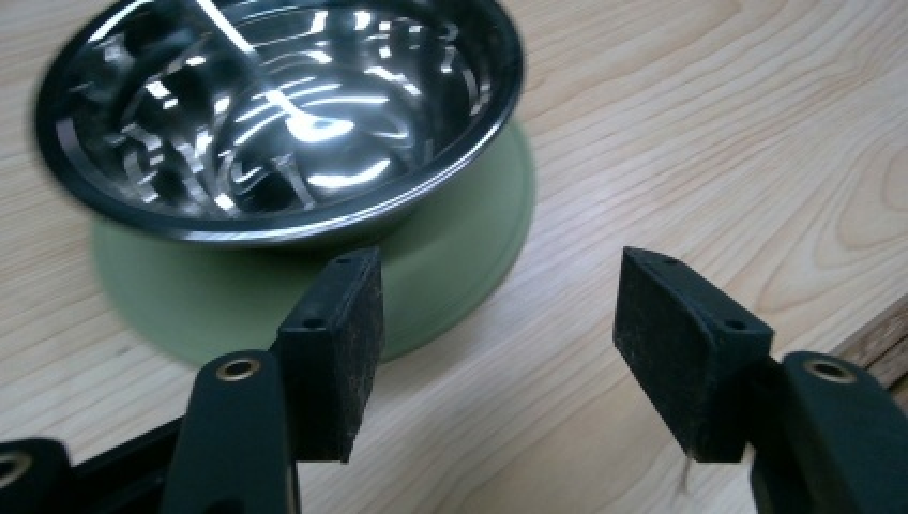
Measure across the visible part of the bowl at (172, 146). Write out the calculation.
Real size ≈ 12.2 cm
Edges: (37, 123), (504, 123)
Size in the image = 504 − 37 = 467 px
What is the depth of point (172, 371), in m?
0.137
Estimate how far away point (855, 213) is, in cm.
17.0
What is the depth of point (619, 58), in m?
0.220
